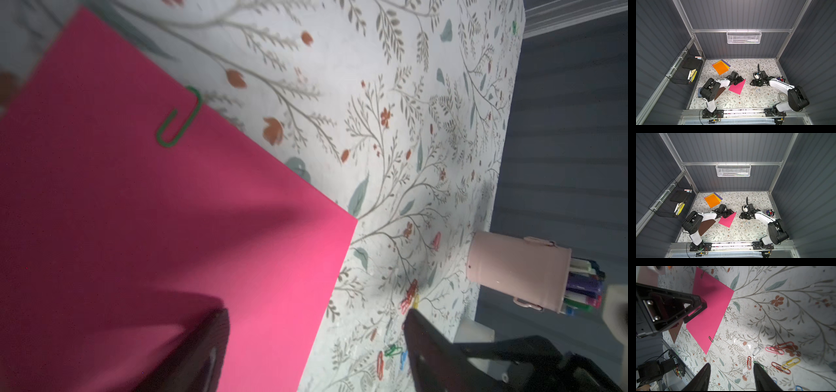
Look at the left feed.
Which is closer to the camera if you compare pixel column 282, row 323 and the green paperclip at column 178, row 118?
the green paperclip at column 178, row 118
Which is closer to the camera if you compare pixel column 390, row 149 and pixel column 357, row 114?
pixel column 357, row 114
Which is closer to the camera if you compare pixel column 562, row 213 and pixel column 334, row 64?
pixel column 334, row 64
